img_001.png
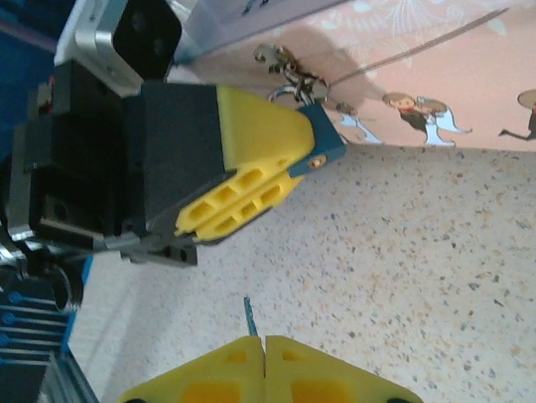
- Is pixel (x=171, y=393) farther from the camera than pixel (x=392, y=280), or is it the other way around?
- Pixel (x=392, y=280).
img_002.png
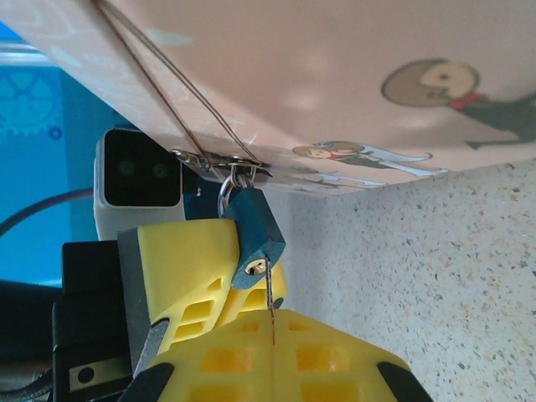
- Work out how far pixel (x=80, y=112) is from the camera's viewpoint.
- 29 inches.
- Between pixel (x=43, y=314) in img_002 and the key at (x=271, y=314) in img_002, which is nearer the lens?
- The key at (x=271, y=314) in img_002.
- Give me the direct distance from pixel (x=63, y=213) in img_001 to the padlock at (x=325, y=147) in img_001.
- 4 inches.
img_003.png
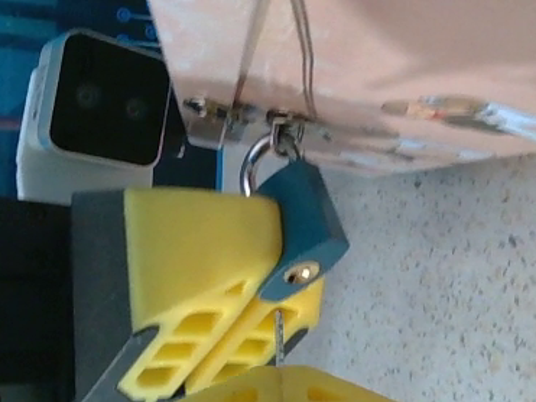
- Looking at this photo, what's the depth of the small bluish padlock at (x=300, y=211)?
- 5 inches.
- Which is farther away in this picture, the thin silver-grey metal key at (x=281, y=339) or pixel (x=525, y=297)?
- Pixel (x=525, y=297).
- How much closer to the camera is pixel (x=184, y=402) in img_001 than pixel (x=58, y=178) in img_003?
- 5 inches.
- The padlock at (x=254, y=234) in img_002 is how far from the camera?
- 4 inches.
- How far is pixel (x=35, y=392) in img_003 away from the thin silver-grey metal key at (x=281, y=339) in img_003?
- 3 inches.
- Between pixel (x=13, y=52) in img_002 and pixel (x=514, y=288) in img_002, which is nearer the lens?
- Pixel (x=514, y=288) in img_002.
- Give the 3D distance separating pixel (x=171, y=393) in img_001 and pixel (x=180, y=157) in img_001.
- 4 inches.
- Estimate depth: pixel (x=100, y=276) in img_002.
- 6 inches.
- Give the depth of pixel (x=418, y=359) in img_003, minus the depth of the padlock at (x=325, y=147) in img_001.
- 5 inches.
